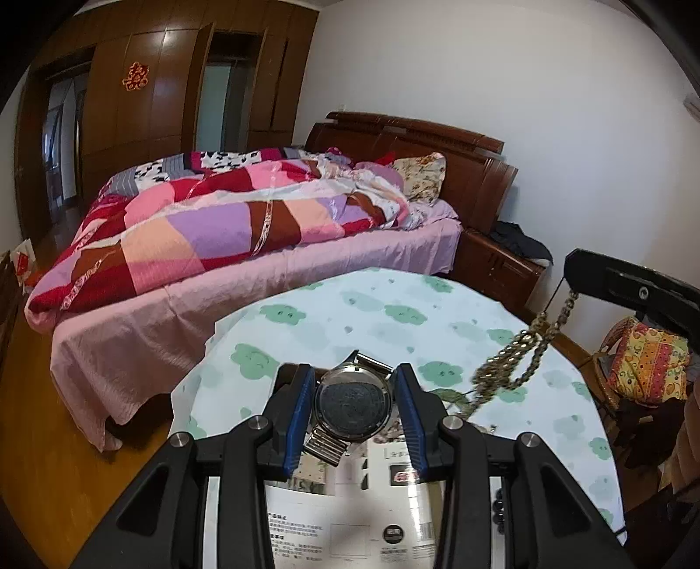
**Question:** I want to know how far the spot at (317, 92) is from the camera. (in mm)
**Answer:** 2417 millimeters

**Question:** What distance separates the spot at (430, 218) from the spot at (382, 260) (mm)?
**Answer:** 539 millimeters

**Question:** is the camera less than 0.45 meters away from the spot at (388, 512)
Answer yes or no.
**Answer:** yes

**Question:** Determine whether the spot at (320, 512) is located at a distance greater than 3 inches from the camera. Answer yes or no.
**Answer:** yes

